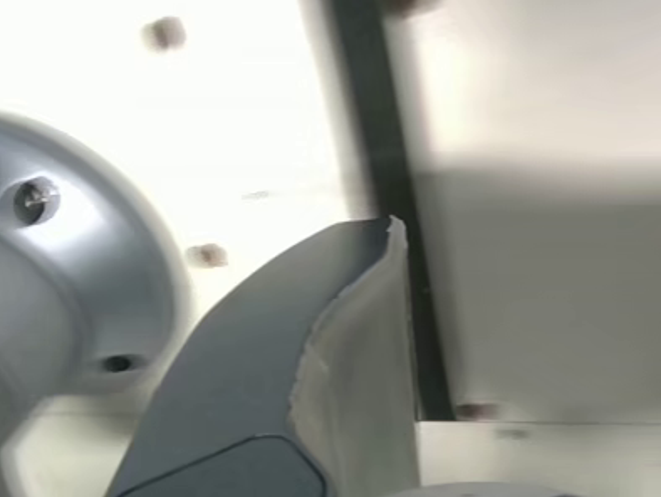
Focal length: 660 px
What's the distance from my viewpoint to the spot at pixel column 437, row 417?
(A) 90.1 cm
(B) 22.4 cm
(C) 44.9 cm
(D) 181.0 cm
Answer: (B) 22.4 cm
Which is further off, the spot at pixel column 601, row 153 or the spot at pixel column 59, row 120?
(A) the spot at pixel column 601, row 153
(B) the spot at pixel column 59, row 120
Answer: (B) the spot at pixel column 59, row 120
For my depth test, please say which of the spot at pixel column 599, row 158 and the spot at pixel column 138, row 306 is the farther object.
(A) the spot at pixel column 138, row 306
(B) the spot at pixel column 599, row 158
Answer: (A) the spot at pixel column 138, row 306
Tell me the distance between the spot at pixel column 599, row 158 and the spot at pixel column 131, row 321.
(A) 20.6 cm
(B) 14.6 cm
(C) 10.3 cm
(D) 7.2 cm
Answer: (B) 14.6 cm
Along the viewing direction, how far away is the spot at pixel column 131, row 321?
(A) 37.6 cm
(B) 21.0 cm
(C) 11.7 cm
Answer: (B) 21.0 cm
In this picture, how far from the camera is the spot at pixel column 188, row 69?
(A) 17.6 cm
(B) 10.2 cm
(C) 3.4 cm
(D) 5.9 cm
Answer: (A) 17.6 cm
